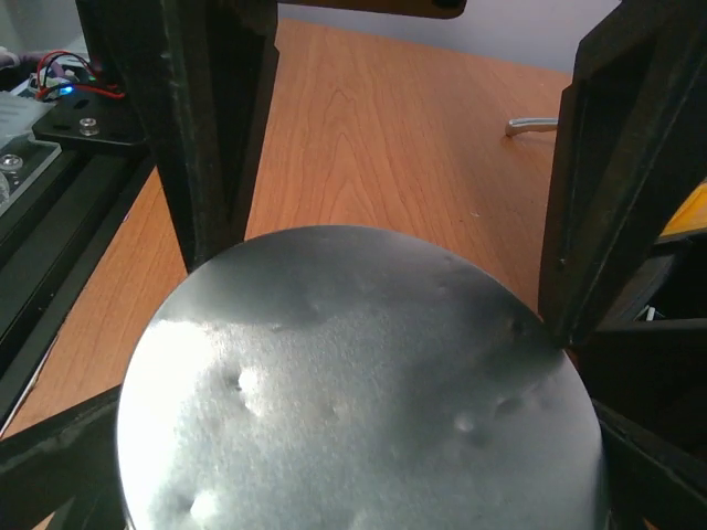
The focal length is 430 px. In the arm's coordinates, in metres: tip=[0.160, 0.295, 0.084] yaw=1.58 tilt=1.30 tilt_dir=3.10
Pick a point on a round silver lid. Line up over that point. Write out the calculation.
Round silver lid: at (337, 378)
Going straight down, the gripper lands at: (358, 417)
Gap right in the image: about -0.008 m
Gap up in the image: about -0.006 m, ignoring height (the point only appears above the landing spot because of the viewpoint)
Image right, in the arm's axes = (cos(yaw), sin(yaw)) = (cos(1.58), sin(1.58)) = (-0.009, 1.000)
Image up, in the arm's axes = (-sin(yaw), cos(yaw)) = (-1.000, -0.009)
Move = gap right * image right + gap up * image up = -0.008 * (-0.009, 1.000) + (-0.006) * (-1.000, -0.009) = (0.006, -0.008) m
Goal = tip + move = (0.160, 0.295) + (0.006, -0.008) = (0.166, 0.287) m
Length of the move = sqrt(0.006^2 + (-0.008)^2) = 0.010 m
Lined up before the move (within 0.02 m)? 0.010 < 0.02, so yes
